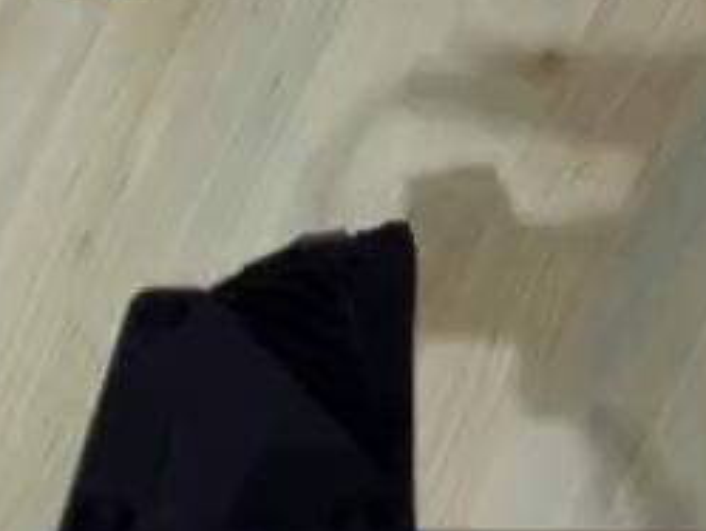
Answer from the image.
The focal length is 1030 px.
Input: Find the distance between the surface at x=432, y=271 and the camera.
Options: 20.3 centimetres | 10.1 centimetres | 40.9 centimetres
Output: 40.9 centimetres
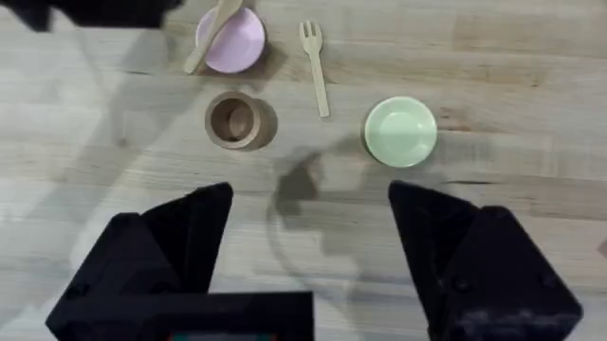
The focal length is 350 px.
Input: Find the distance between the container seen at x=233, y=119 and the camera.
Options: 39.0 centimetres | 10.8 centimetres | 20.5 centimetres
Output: 39.0 centimetres
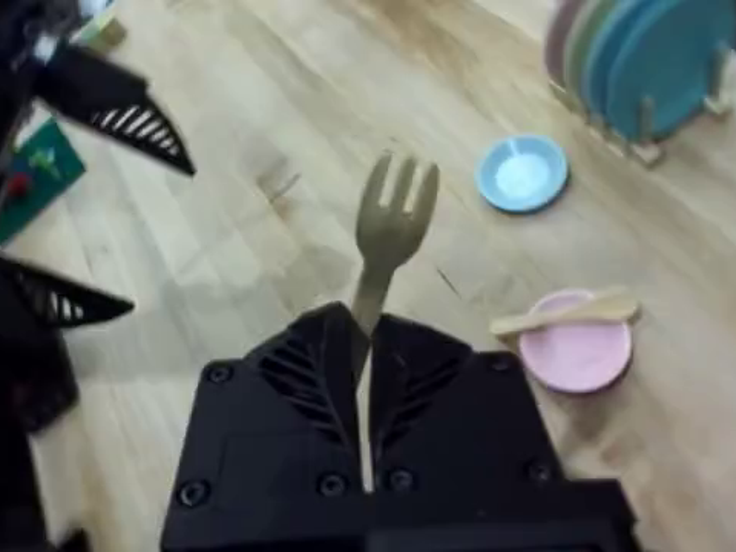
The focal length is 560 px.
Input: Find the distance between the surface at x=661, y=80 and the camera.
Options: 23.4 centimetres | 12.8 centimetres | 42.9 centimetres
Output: 42.9 centimetres
